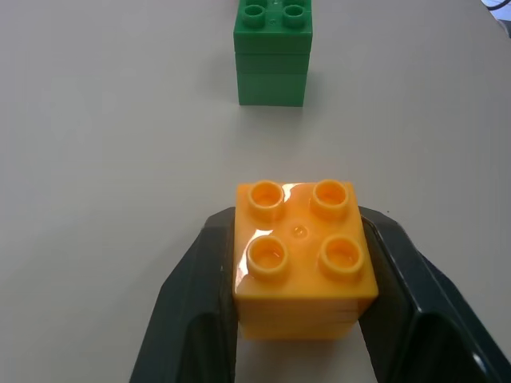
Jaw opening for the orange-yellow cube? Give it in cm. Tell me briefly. 3.1 centimetres wide.
